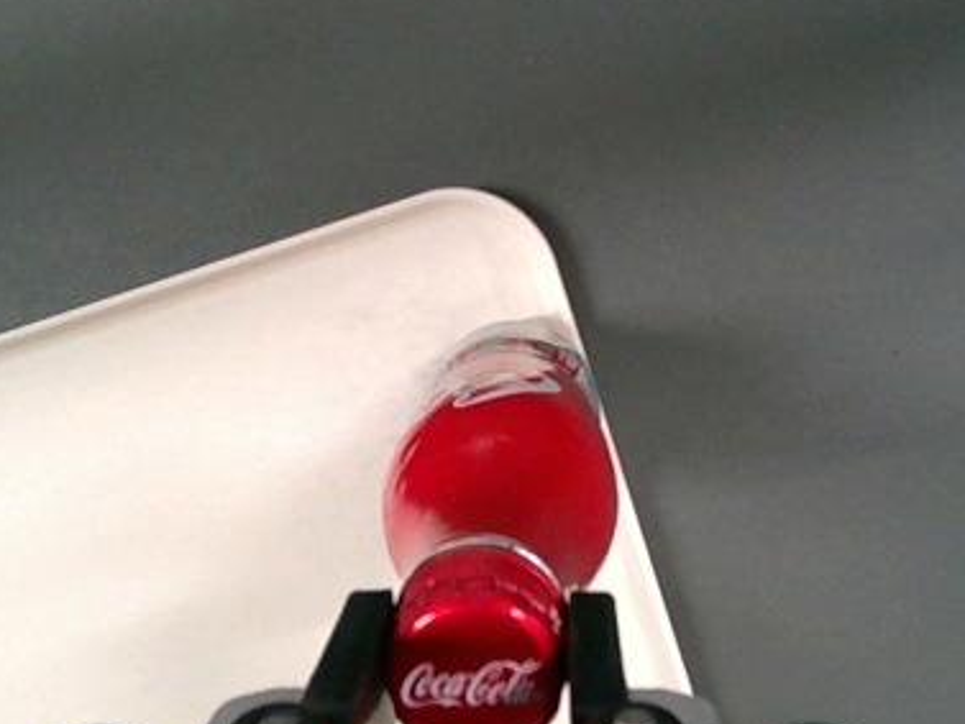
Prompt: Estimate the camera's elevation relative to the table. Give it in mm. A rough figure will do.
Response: 322 mm

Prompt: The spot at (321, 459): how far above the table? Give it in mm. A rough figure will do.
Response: 0 mm

